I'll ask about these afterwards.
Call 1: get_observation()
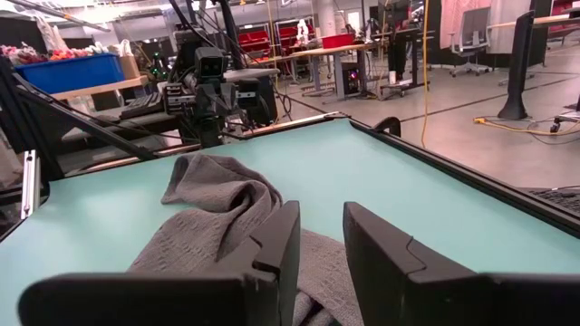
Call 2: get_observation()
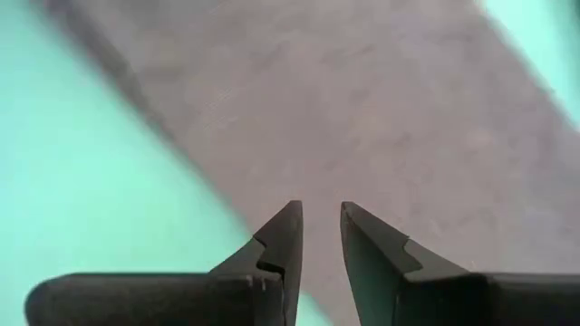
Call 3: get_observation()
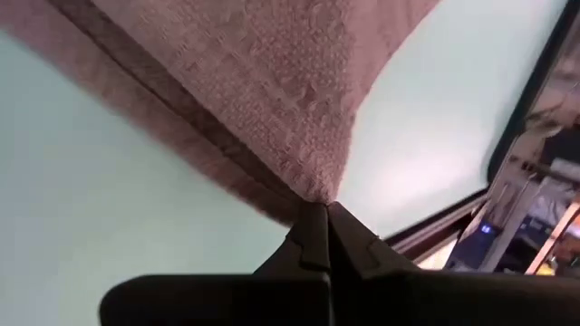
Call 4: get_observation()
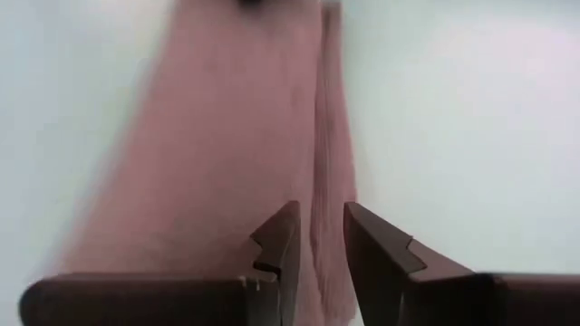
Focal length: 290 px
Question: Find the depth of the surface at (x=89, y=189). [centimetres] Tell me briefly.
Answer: 18.0 centimetres from the camera.

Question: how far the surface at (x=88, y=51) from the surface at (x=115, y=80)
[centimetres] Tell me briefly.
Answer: 3.7 centimetres or so.

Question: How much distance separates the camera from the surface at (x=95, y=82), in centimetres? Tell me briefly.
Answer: 21.3 centimetres, roughly.

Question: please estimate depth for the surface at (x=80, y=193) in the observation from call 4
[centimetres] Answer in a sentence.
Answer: The surface at (x=80, y=193) in the observation from call 4 sits about 17.9 centimetres away.

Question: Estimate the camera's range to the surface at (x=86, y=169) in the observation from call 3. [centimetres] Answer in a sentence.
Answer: It's roughly 12.8 centimetres from the lens.

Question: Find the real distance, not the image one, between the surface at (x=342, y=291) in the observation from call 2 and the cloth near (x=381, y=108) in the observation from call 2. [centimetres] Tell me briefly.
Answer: Just about 14.0 centimetres.

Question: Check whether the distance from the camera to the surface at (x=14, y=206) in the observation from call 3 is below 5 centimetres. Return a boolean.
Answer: false

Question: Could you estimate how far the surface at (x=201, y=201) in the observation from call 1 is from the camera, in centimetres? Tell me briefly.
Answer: 48.2 centimetres.

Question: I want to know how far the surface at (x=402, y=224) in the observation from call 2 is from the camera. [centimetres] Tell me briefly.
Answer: About 22.2 centimetres.

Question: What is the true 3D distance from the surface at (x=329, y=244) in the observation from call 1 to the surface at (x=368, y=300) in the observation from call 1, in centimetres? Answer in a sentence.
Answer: I'd say 26.1 centimetres.

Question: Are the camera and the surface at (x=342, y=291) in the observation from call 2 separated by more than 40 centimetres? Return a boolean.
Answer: false

